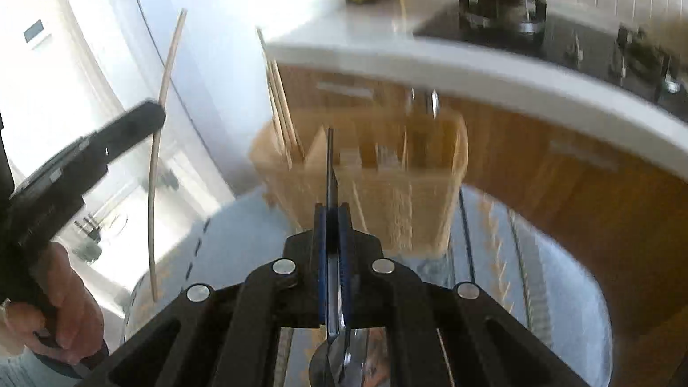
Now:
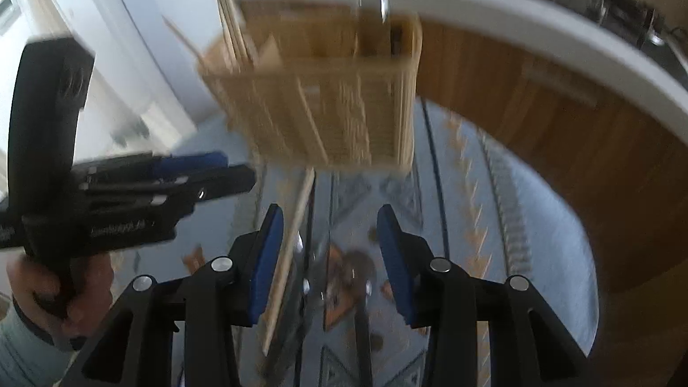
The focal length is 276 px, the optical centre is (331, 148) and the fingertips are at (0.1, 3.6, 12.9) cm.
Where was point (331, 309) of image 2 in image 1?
[369, 379]
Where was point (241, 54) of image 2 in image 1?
[290, 140]
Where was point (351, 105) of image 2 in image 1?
[400, 206]
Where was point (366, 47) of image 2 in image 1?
[416, 148]
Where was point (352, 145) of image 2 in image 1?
[396, 235]
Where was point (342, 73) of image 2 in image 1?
[395, 180]
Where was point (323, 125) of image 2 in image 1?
[372, 218]
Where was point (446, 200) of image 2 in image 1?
[478, 279]
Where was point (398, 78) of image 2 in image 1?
[446, 185]
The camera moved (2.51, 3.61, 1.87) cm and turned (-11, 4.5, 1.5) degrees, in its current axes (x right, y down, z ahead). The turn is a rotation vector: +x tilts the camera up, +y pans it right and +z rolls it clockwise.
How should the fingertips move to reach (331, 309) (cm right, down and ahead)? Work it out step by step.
In image 1: (369, 379)
Lens distortion: too large to triangulate
Depth ~ 22.0 cm
Right of the camera ~ 0.0 cm
Down from the camera ~ 14.8 cm
From the fingertips = (right, down, depth) - fingertips = (0.0, 14.8, 22.0) - (0.1, 3.6, 12.9) = (-0.1, 11.2, 9.1) cm
Between the fingers? no
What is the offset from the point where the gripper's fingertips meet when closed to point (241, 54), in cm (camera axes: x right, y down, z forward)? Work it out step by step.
In image 1: (290, 140)
Lens distortion: too large to triangulate
Depth ~ 25.6 cm
Right of the camera ~ -9.1 cm
Down from the camera ~ -9.5 cm
From the fingertips = (right, down, depth) - fingertips = (-9.1, -9.5, 25.6) - (0.1, 3.6, 12.9) = (-9.2, -13.1, 12.7) cm
Between the fingers? no
